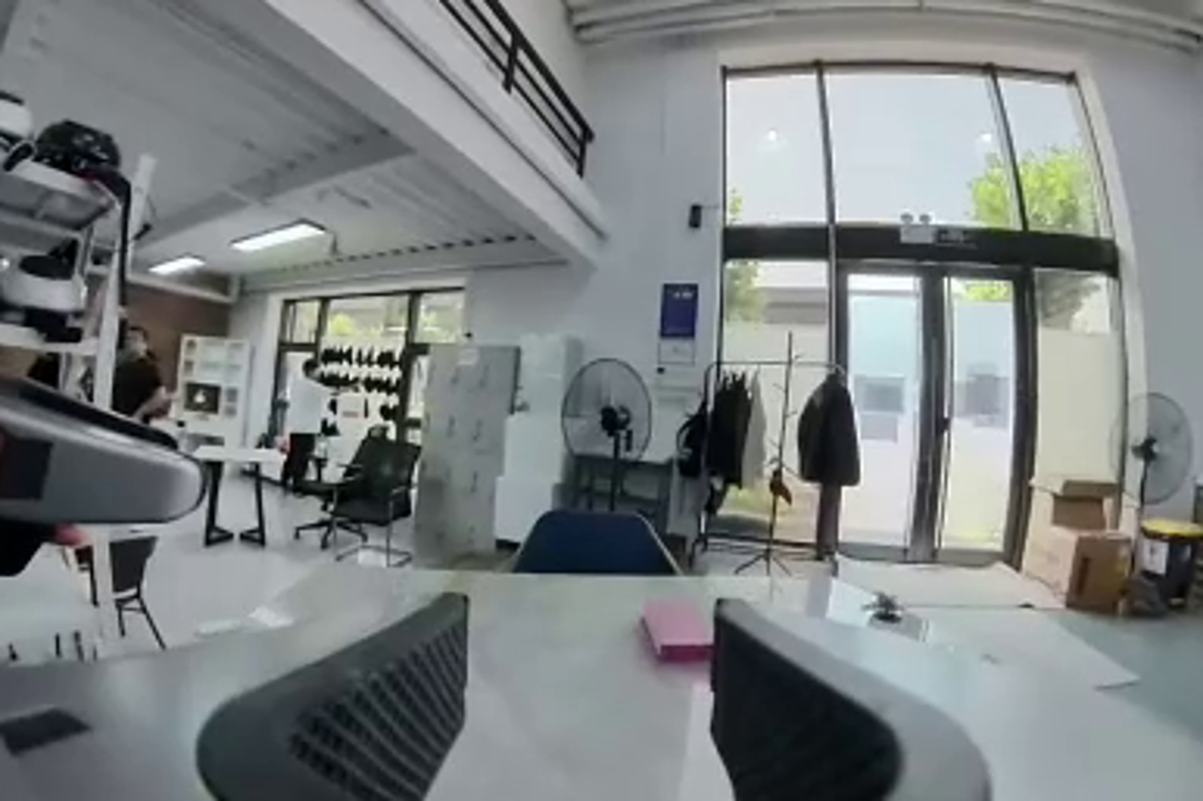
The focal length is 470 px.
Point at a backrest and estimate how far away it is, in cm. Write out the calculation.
Position in the image: (568, 537)
Opposite edges: (526, 539), (663, 546)
Size in pixels = √((663 - 526)² + (546 - 539)²) = 137 px
True size ≈ 35.1 cm
Depth = focal length · true size / size in pixels = 470 · 35.1 / 137 = 120.4 cm
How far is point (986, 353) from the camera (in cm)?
318.1
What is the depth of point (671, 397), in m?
3.756
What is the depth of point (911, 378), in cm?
339.0
